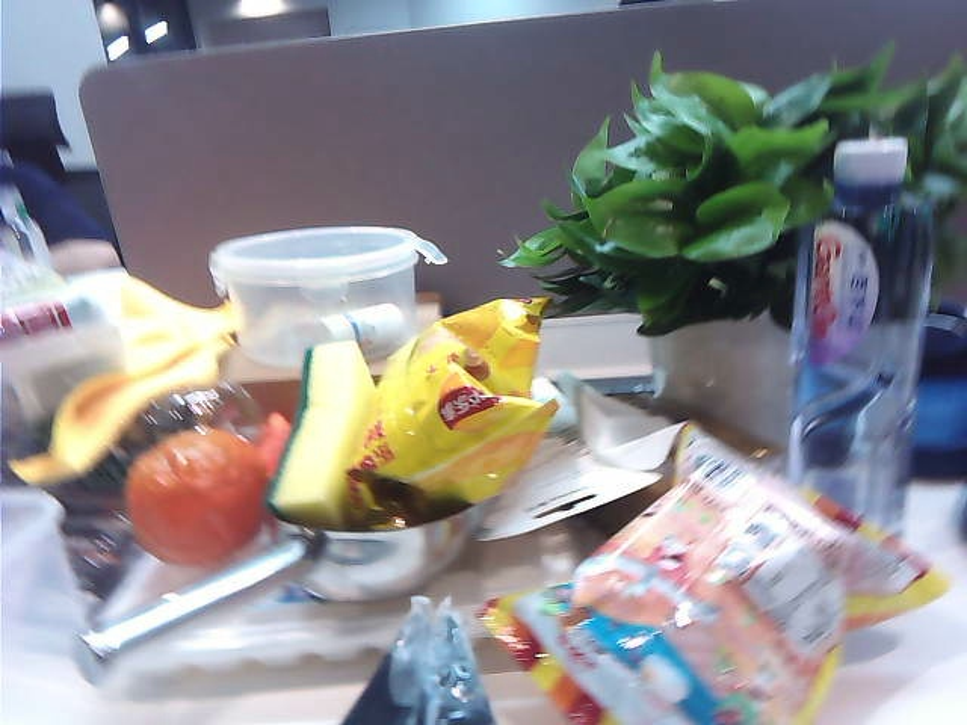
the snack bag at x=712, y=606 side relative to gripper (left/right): right
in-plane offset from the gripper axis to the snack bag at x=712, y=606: 0.093m to the right / 0.143m down
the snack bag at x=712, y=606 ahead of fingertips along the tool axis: 0.121m
